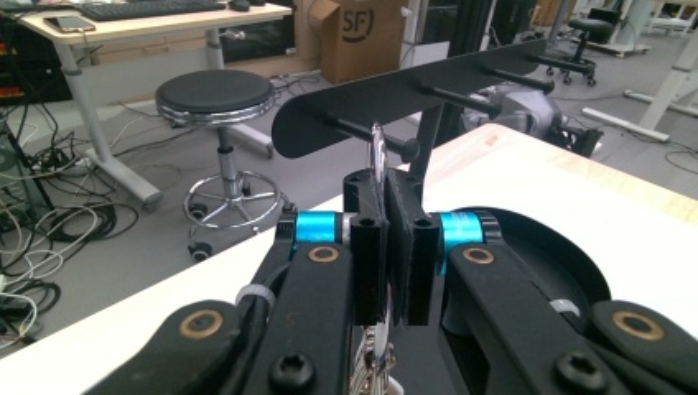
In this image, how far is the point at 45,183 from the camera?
1413mm

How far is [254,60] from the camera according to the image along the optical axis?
245.6 cm

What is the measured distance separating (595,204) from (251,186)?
1212 mm

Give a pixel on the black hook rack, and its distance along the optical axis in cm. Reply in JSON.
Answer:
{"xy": [412, 91], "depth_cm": 17.4}

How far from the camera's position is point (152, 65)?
1445 mm

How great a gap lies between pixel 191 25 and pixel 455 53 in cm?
86.2

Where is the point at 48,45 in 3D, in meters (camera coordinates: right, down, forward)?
(-1.567, -0.788, 1.853)

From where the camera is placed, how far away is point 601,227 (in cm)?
39.6

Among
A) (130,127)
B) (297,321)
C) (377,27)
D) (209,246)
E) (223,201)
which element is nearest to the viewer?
(297,321)

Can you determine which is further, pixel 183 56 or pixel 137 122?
pixel 137 122

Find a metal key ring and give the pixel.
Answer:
[376,152]

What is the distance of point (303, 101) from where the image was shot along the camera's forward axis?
130mm

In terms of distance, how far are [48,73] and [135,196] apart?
1.158 metres

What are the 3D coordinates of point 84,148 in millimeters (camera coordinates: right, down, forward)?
(-1189, -211, 1598)

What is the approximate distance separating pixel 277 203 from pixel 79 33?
0.729m

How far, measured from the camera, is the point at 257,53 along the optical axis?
2478 millimetres

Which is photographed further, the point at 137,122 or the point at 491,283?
the point at 137,122

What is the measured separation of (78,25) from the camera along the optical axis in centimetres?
94.4

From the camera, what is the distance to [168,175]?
1.515m
